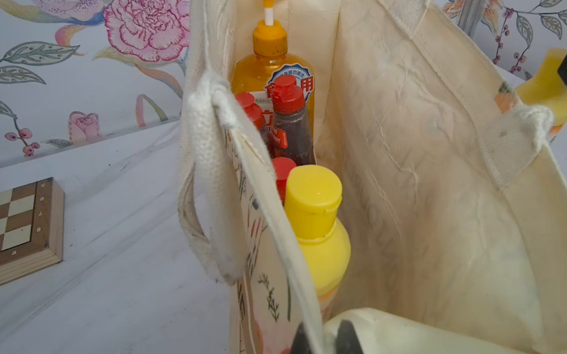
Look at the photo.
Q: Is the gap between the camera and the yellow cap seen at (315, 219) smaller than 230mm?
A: yes
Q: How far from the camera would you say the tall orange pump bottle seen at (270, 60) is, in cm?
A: 31.7cm
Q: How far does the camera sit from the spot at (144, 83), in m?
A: 0.593m
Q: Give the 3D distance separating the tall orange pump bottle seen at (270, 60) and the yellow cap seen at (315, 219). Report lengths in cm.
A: 21.6cm
